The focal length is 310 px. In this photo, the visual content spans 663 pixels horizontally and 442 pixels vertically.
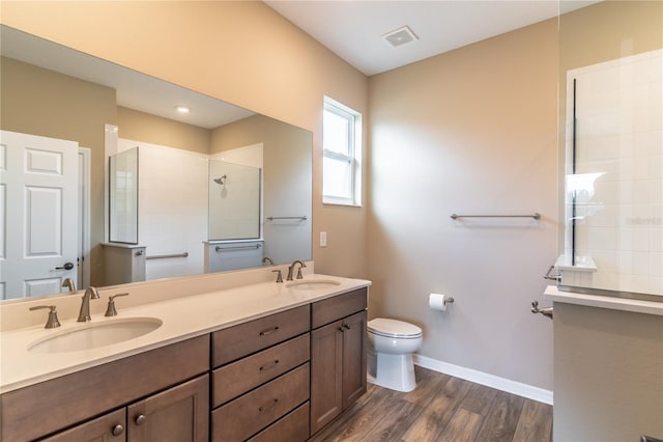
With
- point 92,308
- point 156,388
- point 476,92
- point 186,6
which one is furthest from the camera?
point 476,92

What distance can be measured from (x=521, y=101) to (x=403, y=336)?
198 cm

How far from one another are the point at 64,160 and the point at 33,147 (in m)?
0.10

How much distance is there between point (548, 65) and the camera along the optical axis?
221 cm

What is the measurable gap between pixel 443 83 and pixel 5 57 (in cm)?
273

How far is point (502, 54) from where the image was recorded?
240 centimetres

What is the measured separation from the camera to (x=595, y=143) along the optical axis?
1.82 meters

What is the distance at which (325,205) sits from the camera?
2627 millimetres

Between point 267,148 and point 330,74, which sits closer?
point 267,148

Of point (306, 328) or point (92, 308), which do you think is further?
point (306, 328)

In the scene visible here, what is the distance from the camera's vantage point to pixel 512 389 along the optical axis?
7.66 feet

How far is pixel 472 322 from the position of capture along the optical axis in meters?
2.52

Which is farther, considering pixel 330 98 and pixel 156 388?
pixel 330 98

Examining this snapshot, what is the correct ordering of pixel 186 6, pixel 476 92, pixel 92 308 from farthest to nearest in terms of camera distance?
pixel 476 92 > pixel 186 6 > pixel 92 308

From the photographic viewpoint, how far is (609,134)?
70.4 inches

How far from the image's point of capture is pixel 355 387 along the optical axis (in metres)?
2.04

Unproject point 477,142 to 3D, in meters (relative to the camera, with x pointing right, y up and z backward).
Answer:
(1.18, 0.64, -2.51)

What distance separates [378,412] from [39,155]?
231cm

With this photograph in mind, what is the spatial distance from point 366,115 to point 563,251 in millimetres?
2097

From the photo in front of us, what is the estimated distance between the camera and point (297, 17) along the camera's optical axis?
2.23 metres

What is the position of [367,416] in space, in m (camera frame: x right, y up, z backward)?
(0.24, -1.29, -2.03)

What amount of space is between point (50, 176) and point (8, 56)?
45 cm

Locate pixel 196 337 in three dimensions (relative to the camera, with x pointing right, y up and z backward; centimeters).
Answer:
(-52, -45, -118)
